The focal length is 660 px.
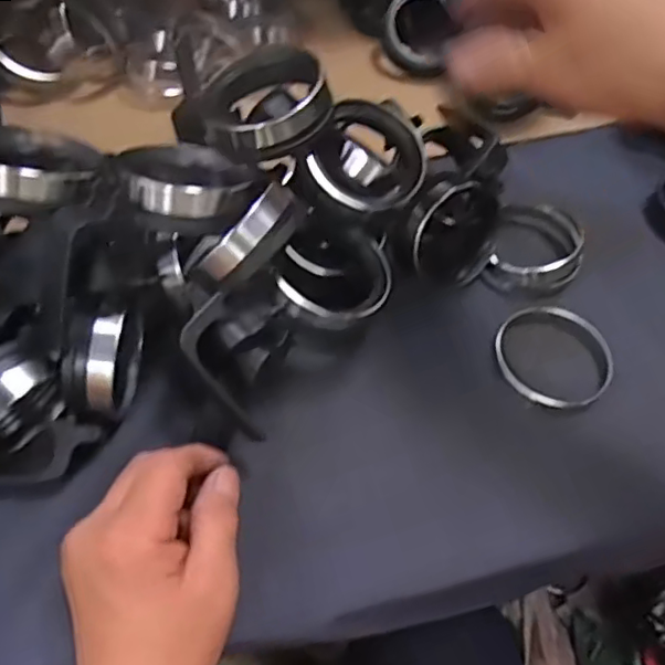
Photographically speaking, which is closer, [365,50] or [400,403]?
[400,403]

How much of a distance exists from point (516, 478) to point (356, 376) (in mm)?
109

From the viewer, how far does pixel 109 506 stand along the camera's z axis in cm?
28.2

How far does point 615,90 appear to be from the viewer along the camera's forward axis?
0.813 feet

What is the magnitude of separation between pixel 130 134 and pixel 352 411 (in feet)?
0.898

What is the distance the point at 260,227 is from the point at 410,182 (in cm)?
9.9

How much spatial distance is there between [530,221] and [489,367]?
0.134 meters

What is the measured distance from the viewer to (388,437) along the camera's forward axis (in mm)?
378

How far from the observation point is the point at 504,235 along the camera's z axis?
0.479 metres

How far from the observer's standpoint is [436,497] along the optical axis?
36.8cm

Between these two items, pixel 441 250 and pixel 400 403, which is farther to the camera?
pixel 441 250

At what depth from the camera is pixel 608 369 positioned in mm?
407

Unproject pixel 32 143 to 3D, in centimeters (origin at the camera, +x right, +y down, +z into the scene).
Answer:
(-15.7, -9.9, 34.5)

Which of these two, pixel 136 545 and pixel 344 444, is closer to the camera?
pixel 136 545

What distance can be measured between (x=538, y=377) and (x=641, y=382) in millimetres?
63

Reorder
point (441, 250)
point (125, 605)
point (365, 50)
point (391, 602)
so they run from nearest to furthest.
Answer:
point (125, 605)
point (391, 602)
point (441, 250)
point (365, 50)

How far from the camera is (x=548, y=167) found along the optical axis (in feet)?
1.703

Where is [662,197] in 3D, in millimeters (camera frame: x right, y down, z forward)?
(244, -100, 490)

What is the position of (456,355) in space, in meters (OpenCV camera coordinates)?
(0.076, 0.014, 0.407)

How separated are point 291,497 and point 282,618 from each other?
0.197 ft

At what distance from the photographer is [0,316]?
0.345 metres

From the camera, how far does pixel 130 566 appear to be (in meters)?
0.267

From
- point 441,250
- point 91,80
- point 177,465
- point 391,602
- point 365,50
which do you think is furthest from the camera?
point 365,50
